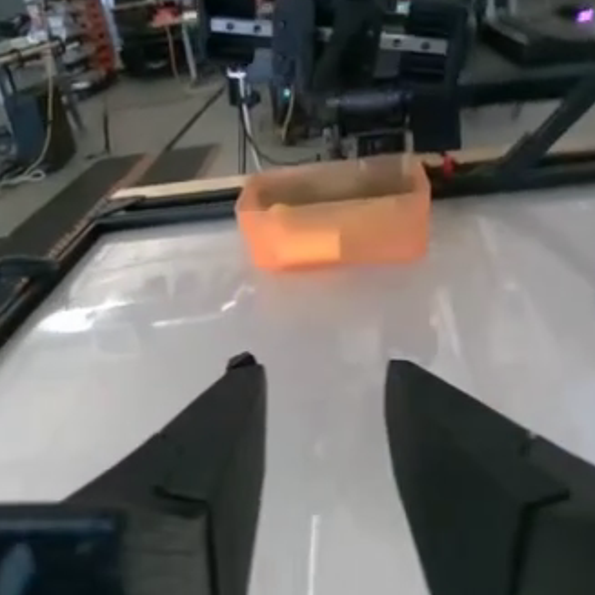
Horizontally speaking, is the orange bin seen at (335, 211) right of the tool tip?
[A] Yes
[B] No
[A] Yes
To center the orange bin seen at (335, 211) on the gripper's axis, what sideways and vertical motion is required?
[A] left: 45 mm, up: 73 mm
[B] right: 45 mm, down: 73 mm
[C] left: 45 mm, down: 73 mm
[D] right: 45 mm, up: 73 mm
[B] right: 45 mm, down: 73 mm
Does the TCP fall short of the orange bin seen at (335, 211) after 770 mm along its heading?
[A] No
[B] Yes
[A] No
